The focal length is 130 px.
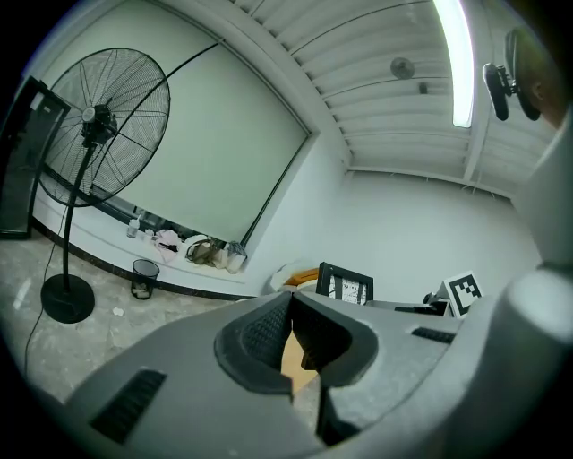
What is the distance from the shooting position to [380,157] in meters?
1.816

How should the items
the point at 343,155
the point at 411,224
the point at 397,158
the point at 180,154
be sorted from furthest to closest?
the point at 343,155, the point at 397,158, the point at 411,224, the point at 180,154

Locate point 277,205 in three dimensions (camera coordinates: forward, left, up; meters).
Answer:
(1.578, 0.116, 0.250)

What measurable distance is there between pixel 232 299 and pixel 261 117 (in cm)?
219.8

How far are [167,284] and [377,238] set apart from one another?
8.073 feet

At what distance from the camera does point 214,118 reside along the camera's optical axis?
40.24 inches

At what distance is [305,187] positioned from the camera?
1.756 metres

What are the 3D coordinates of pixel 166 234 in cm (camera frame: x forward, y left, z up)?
(99.8, 112.1, -6.9)

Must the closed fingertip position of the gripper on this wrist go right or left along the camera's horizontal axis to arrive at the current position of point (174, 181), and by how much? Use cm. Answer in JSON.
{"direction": "left", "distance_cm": 104.9}

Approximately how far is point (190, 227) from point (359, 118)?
247.1cm

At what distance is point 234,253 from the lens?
1.418 meters

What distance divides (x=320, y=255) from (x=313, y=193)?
3.144 feet

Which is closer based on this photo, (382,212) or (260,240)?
(260,240)

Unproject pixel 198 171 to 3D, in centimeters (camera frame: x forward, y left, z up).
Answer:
(110.7, 85.8, 53.0)

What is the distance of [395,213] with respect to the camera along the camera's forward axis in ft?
5.218

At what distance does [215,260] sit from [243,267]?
1.162 ft

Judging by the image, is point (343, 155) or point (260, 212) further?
point (343, 155)

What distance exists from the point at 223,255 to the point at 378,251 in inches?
73.56

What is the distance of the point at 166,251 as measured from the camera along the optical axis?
0.940 m

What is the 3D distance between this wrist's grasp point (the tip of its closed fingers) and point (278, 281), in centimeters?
160.8

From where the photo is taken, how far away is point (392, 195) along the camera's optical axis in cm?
169.1

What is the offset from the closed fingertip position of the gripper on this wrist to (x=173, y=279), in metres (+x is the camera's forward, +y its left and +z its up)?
(0.879, 1.072, -0.434)

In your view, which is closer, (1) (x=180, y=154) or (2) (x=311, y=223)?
(1) (x=180, y=154)

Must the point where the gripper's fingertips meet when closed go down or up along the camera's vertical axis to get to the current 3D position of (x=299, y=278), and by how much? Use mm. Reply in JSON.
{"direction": "down", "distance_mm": 495}

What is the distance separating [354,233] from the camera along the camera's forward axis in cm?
187.4

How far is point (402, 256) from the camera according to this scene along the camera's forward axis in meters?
1.363

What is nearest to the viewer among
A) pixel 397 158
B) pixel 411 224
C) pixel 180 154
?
pixel 180 154
